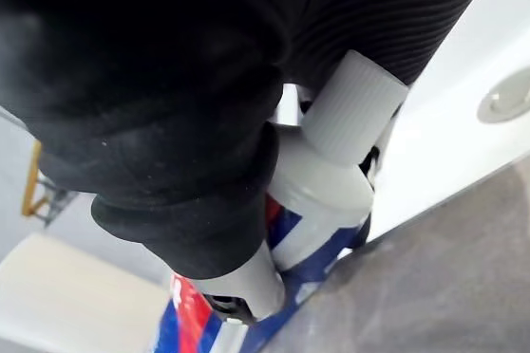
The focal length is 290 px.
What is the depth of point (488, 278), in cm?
8.2
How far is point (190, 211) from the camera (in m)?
0.063
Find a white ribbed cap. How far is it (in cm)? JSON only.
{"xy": [352, 109], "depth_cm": 8.4}
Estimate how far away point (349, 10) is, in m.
0.068
